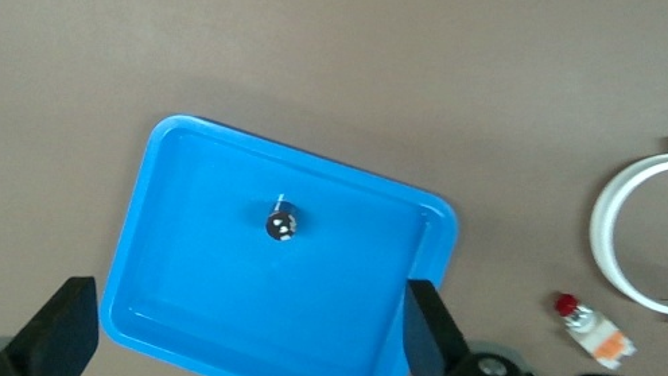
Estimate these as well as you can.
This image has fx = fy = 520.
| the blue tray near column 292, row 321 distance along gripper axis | 40 cm |
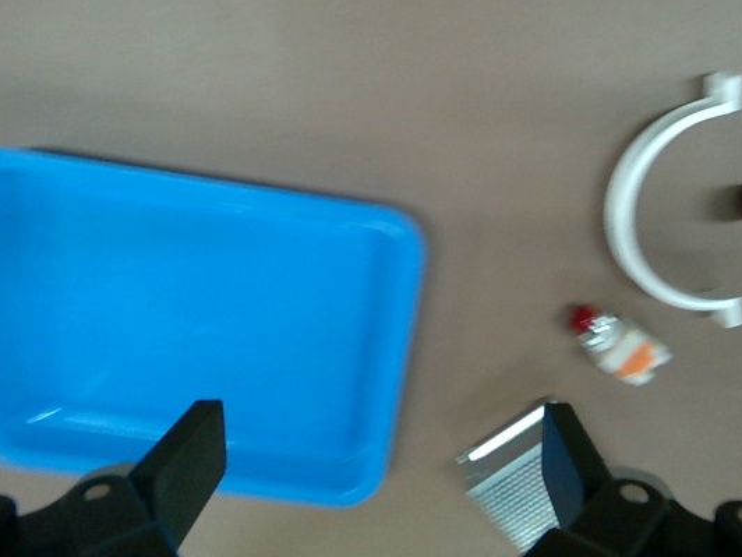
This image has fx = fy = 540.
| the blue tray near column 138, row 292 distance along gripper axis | 26 cm |
